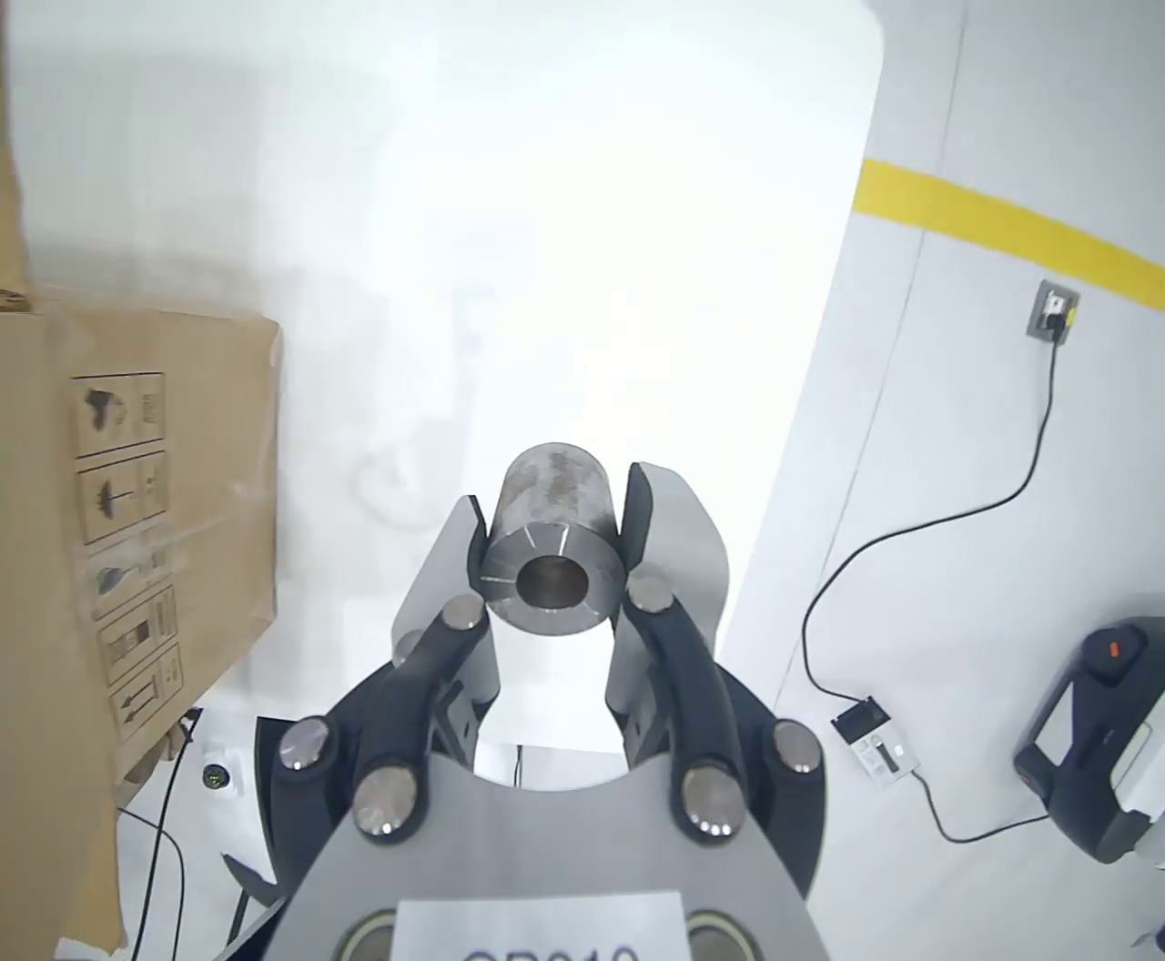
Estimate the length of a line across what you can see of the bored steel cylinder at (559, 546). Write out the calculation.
True size ≈ 5.2 cm
Edge pixels: (538, 633), (583, 450)
Apparent size = √((583 − 538)² + (633 − 450)²) = 188 px
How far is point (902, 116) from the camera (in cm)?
85.6
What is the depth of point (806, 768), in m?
0.065
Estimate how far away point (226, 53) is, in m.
0.237
